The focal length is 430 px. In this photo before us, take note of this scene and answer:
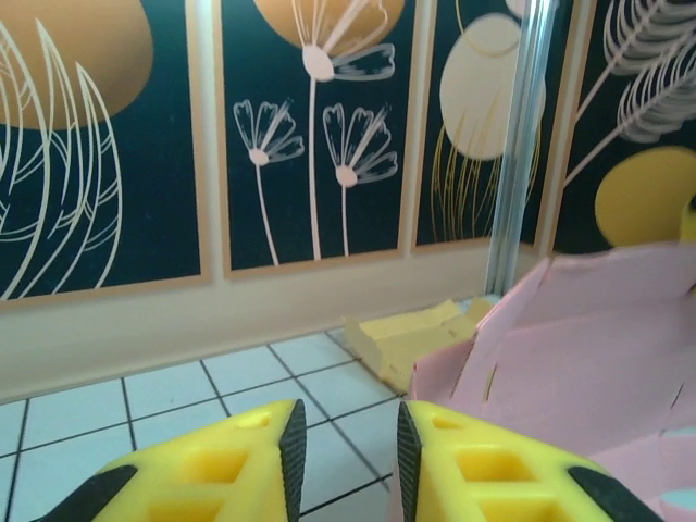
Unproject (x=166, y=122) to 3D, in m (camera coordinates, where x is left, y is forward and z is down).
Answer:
(0.226, 0.539, -0.178)

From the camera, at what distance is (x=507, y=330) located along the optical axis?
6.02 inches

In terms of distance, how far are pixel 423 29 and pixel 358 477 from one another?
0.658 meters

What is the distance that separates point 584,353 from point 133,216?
53.1cm

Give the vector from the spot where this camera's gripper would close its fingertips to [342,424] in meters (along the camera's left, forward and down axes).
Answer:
(0.006, 0.392, 0.148)

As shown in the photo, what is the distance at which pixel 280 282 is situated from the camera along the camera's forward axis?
2.235ft

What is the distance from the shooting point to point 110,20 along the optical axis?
18.93 inches

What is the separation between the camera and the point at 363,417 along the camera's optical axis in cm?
50.2

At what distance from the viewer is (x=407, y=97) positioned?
71.1cm

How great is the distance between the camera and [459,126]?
788 millimetres

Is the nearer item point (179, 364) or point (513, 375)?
point (513, 375)

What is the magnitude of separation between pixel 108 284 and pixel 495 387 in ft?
1.739

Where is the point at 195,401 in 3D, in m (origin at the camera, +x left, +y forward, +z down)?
(0.181, 0.514, 0.166)

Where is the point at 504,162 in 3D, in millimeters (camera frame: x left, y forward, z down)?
(-322, 873, -205)

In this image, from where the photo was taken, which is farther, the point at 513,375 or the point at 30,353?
the point at 30,353

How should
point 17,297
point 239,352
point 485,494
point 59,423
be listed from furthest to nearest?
point 239,352
point 17,297
point 59,423
point 485,494

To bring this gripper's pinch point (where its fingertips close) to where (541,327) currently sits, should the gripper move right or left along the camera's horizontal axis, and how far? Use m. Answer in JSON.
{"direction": "right", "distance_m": 0.074}

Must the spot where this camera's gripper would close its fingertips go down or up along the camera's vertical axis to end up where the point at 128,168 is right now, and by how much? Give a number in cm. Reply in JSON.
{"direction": "up", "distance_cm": 15.3}

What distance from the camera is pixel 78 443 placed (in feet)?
1.445

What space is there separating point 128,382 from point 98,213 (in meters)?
0.216

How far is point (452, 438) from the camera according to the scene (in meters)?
0.071

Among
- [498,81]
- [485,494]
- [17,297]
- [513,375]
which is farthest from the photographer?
[498,81]

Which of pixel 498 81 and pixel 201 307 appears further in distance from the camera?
pixel 498 81

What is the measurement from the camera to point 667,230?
668 mm

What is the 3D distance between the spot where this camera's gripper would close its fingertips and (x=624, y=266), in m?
0.126

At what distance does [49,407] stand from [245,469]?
1.819 ft

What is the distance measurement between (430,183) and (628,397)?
60.5 centimetres
